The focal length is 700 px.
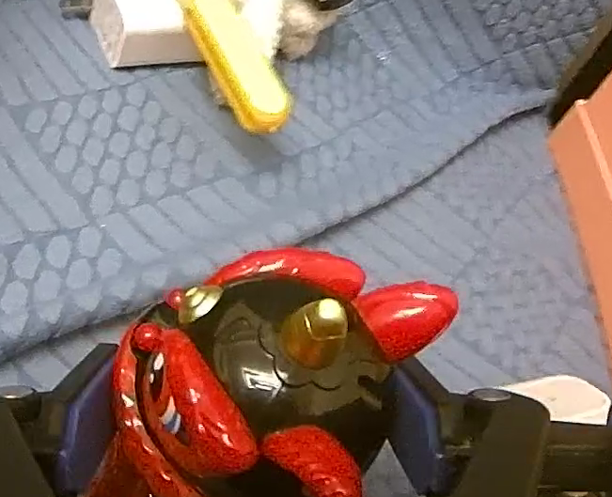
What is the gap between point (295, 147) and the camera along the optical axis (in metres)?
0.301

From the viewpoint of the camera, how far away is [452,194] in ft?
1.070

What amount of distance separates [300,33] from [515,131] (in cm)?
14.5

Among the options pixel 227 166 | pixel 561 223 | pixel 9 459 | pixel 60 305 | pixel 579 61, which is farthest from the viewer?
pixel 579 61

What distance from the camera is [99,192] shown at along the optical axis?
0.244 metres

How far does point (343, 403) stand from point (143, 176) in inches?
6.44

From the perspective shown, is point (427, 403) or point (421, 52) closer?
point (427, 403)

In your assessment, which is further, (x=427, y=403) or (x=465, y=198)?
(x=465, y=198)

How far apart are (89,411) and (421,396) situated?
5.6cm

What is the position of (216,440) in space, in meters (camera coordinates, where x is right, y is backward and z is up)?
(-0.014, -0.110, -0.031)

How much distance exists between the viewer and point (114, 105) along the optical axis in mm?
272

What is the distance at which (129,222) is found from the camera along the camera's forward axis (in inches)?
9.56

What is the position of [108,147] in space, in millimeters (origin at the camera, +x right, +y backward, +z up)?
(-75, -259, 38)

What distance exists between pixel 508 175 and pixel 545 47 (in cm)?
8.8

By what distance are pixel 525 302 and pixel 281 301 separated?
0.204 meters

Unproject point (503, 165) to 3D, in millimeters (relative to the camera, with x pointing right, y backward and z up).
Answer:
(104, -358, 42)

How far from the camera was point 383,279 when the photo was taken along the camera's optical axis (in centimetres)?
27.7

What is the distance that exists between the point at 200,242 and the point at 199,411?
14.0 centimetres

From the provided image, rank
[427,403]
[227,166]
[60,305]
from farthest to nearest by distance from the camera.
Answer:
1. [227,166]
2. [60,305]
3. [427,403]

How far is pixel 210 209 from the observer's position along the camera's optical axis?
261 mm

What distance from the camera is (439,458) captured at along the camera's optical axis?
0.106 metres

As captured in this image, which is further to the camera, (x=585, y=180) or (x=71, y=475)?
(x=585, y=180)

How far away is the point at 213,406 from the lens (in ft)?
0.369
